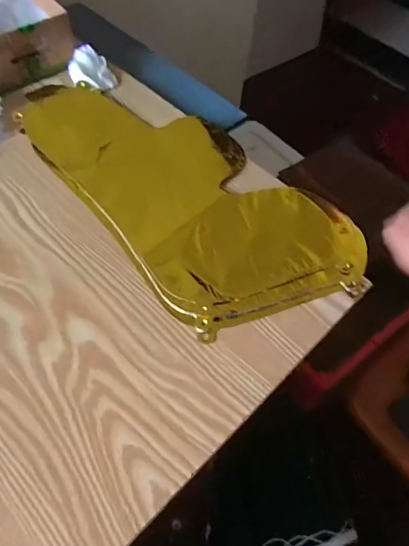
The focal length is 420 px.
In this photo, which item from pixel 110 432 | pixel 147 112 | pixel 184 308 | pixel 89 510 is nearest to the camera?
pixel 89 510

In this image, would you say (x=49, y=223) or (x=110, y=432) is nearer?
(x=110, y=432)

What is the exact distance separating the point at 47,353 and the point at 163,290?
0.379 ft

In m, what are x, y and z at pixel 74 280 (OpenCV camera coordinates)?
(-0.126, 0.007, 0.406)

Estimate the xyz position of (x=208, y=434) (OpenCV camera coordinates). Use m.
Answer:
(0.003, 0.129, 0.333)

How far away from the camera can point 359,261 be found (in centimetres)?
42.7

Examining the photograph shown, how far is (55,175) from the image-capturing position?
0.477 metres

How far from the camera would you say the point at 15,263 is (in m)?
0.412

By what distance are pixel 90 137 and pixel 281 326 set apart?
315 mm

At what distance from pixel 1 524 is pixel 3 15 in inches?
24.28

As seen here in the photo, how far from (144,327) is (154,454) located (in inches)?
4.29

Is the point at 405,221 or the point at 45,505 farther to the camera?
the point at 405,221

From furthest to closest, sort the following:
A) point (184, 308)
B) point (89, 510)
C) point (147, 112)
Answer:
1. point (147, 112)
2. point (184, 308)
3. point (89, 510)

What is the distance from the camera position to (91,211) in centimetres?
45.0

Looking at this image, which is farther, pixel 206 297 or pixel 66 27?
pixel 66 27

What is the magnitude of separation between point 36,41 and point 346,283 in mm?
489

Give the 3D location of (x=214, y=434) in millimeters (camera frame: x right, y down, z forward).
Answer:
(8, 129, 333)

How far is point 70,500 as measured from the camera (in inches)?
11.95

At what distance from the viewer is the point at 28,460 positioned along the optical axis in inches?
12.49

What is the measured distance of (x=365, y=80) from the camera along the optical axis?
6.272 feet

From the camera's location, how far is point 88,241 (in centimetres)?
43.2

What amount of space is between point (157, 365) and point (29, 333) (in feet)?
0.387

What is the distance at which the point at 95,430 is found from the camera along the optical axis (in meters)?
0.332
